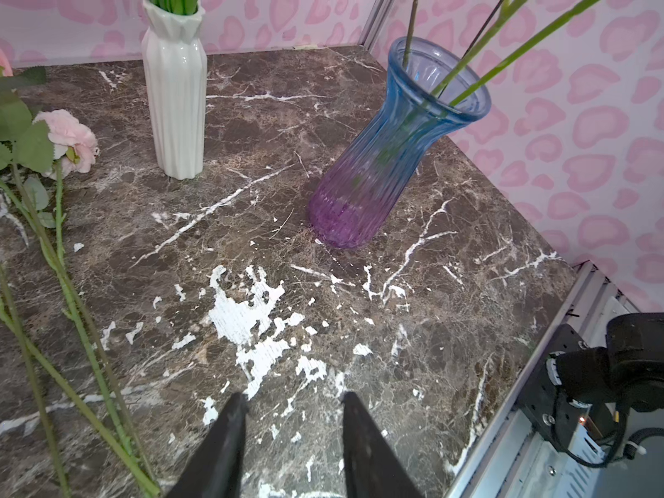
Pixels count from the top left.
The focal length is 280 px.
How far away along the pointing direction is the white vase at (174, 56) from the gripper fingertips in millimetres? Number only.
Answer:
237
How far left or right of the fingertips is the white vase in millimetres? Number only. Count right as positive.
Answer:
-108
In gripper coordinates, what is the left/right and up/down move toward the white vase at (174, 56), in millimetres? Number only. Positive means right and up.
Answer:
[-108, 119]
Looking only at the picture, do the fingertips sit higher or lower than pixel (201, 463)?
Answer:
higher
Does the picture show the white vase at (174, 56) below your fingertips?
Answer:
no
